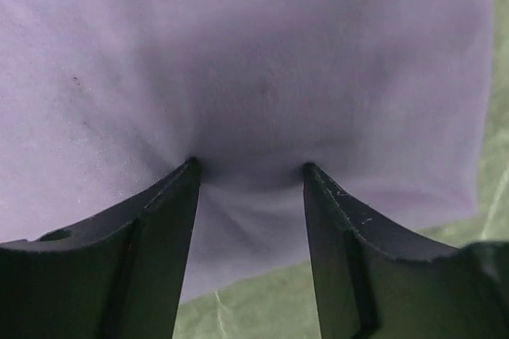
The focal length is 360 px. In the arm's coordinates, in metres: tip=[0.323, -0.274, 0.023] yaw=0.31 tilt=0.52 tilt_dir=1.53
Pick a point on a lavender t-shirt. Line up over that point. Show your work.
Lavender t-shirt: at (248, 13)
Spot straight below the gripper: (246, 158)
Error right in the image ≈ 0.001 m
Error up in the image ≈ 0.061 m
Image right, in the arm's axes = (cos(yaw), sin(yaw)) = (cos(0.31), sin(0.31)) = (0.952, 0.305)
Image up, in the arm's axes = (-sin(yaw), cos(yaw)) = (-0.305, 0.952)
Move = error right · image right + error up · image up = 0.001 · (0.952, 0.305) + 0.061 · (-0.305, 0.952) = (-0.018, 0.058) m
Target = tip + move = (0.323, -0.274) + (-0.018, 0.058) = (0.305, -0.216) m
Distance to move = √((-0.018)² + 0.058²) = 0.061 m
Already lined up (within 0.02 m)? 0.061 ≥ 0.02, so no
